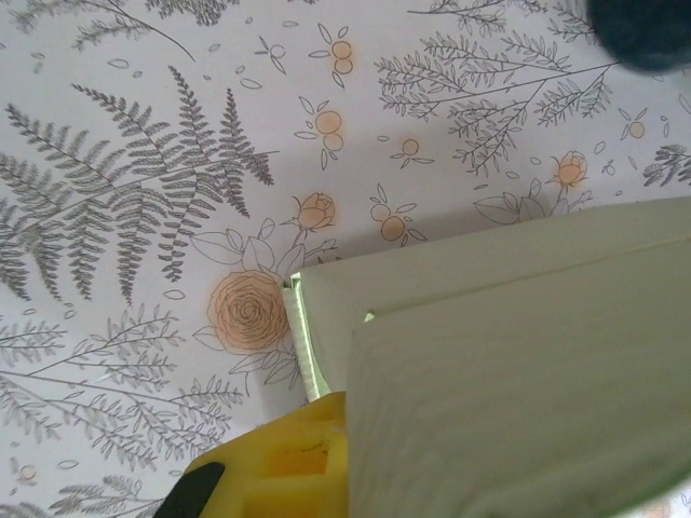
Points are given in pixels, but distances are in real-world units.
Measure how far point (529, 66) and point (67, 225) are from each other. 24.4cm
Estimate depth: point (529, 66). 22.3cm
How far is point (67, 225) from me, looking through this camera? 19.0cm
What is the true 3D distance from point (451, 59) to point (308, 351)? 16.4cm
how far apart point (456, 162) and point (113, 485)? 22.8cm
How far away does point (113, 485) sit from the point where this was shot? 19.3cm
